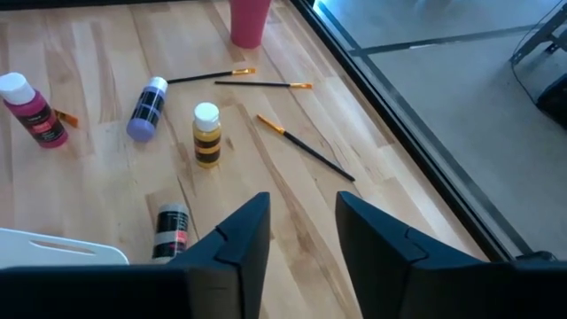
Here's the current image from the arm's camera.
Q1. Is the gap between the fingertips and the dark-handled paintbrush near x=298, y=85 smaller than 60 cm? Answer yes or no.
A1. yes

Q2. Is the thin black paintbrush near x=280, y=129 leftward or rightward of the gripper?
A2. left

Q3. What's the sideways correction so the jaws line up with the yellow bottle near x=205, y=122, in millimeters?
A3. left 96 mm

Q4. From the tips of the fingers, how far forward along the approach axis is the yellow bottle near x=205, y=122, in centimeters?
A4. roughly 21.8 cm

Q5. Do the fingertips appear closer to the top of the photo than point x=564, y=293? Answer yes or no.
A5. yes

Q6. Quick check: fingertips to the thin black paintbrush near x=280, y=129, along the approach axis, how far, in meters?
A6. roughly 0.340 m

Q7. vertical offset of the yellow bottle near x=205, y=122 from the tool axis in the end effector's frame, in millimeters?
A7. down 21 mm

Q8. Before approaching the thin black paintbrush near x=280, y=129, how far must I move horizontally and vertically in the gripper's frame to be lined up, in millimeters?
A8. left 14 mm, down 63 mm

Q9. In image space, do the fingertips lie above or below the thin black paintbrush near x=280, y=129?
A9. below

